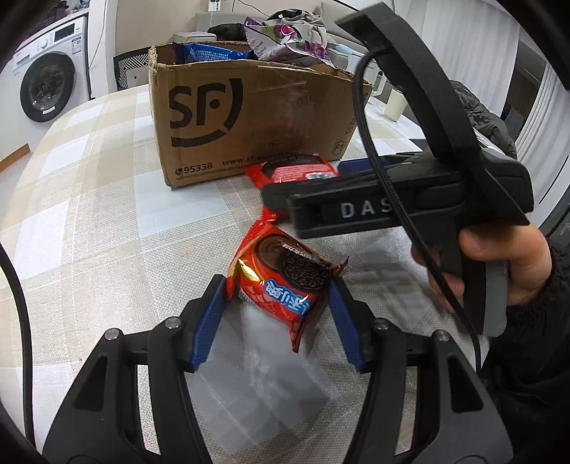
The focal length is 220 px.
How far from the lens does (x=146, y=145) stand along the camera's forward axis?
23.1cm

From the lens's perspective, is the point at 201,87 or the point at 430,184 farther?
the point at 201,87

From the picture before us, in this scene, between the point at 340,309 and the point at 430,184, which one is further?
the point at 340,309

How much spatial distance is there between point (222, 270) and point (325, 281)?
0.227ft

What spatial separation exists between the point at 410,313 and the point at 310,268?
0.101 meters

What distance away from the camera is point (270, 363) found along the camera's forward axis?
0.108 metres

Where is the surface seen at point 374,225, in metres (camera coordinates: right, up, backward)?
(0.041, 0.000, -0.087)

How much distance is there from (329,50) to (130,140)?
217.9 centimetres

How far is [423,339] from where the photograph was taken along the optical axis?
0.065 meters

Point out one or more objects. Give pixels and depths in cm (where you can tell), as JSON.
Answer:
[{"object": "washing machine", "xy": [46, 85]}, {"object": "table", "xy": [89, 213]}, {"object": "box", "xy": [249, 118], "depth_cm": 16.4}, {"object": "red Oreo pack", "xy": [281, 281], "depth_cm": 11.5}, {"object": "white cup", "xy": [393, 104], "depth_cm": 82.3}]

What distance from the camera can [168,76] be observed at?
106 mm

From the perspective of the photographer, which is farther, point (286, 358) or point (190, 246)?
point (190, 246)

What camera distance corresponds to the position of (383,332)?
6.8 centimetres

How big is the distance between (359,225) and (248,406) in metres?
0.112

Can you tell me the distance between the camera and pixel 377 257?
0.565ft

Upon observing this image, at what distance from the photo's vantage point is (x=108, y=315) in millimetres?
102

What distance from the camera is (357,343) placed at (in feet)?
0.222

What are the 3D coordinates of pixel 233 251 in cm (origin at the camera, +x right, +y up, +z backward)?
(-3.2, -2.0, -15.5)
